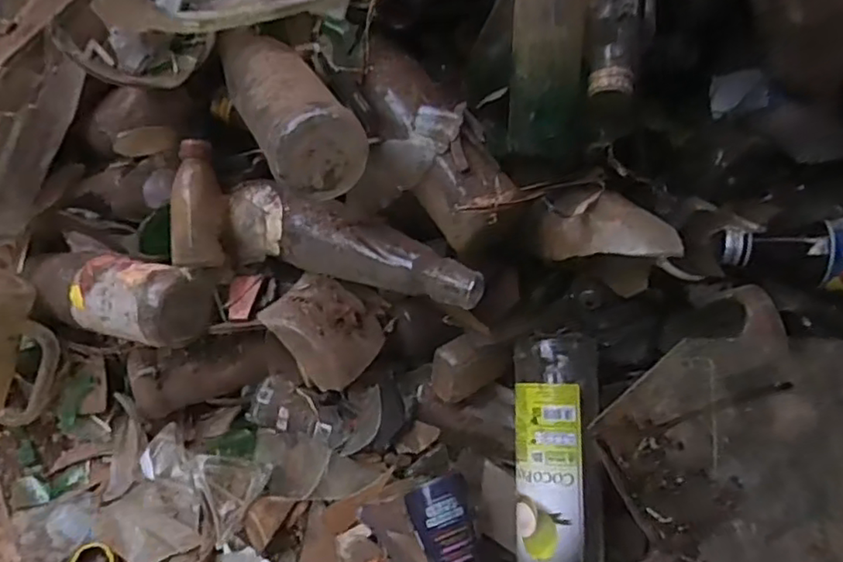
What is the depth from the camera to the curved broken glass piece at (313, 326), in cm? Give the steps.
Edges: (290, 287), (363, 373)
Real size across the line of sight: about 8.9 cm
Size in pixels = sqrt((363 - 290)^2 + (373 - 287)^2) = 113 px
Focal length: about 620 px
Depth = focal length * real size / size in pixels = 620 * 8.9 / 113 = 48.8 cm
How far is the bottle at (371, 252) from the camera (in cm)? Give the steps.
Edges: (229, 220), (482, 275)
Real size across the line of sight: about 20.0 cm
Size in pixels = sqrt((482 - 229)^2 + (275 - 220)^2) = 259 px
Depth = focal length * real size / size in pixels = 620 * 20.0 / 259 = 47.9 cm
